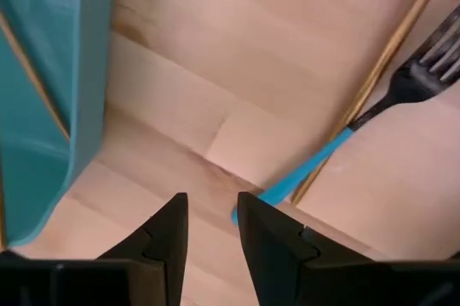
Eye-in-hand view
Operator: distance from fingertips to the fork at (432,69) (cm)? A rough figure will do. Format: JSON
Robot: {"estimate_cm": 12}
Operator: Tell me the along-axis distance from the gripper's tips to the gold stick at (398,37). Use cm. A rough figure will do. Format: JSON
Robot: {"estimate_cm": 5}
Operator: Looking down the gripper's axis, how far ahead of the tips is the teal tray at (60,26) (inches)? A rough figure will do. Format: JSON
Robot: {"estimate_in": 4}
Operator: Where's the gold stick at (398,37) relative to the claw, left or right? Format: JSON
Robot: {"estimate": "right"}
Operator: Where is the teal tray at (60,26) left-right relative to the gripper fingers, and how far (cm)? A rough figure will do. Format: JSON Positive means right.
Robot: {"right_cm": -9}
